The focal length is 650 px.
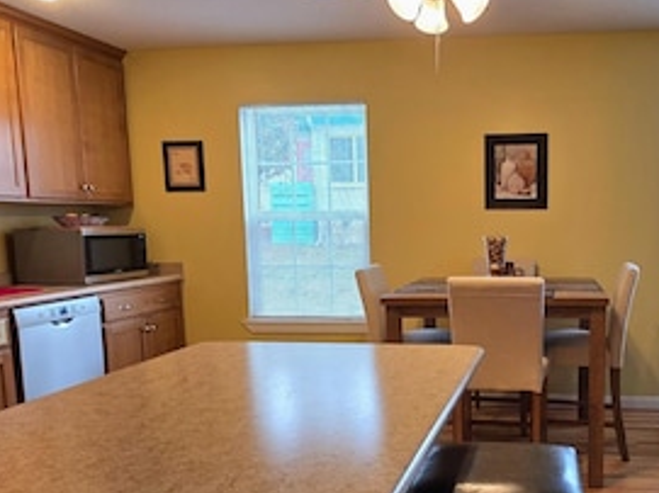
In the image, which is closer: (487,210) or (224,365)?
(224,365)

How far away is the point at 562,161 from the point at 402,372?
2875mm

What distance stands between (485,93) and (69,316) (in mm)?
2696

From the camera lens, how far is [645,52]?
12.3 feet

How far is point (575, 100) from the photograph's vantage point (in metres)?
3.88

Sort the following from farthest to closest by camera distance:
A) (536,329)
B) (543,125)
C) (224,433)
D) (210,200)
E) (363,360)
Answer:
1. (210,200)
2. (543,125)
3. (536,329)
4. (363,360)
5. (224,433)

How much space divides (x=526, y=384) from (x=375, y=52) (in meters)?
2.44

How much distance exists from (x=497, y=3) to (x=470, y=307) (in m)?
1.70

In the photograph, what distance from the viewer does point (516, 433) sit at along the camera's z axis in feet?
11.3

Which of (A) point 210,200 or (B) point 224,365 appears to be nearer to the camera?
(B) point 224,365

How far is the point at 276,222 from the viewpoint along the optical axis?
4.61m

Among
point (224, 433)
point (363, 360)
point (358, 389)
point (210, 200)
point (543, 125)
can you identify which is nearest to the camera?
point (224, 433)

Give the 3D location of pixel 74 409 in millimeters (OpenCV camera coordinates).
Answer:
(-475, 326, 1381)

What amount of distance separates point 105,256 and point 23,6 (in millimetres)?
1390

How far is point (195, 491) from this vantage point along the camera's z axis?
91 cm

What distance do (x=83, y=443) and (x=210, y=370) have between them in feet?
1.68

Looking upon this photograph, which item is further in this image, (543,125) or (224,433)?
(543,125)

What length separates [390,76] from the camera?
4.25m

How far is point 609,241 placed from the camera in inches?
151

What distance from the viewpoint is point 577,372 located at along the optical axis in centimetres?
387

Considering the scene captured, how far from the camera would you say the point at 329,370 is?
1.58 meters

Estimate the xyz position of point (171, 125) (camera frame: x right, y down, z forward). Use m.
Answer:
(-0.97, -0.78, 4.73)

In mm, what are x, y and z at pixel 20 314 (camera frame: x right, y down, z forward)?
(-1410, 351, 3482)
